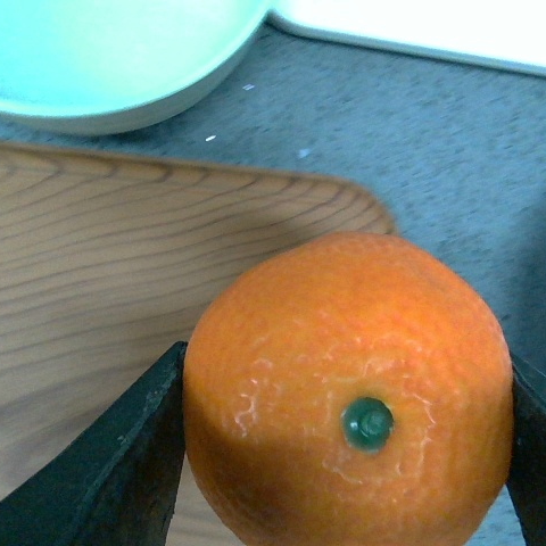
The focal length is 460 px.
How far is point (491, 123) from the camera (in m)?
0.208
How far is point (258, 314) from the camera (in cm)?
8.1
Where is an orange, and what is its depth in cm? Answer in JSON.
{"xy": [348, 319], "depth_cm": 7.6}
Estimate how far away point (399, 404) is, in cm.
7.4
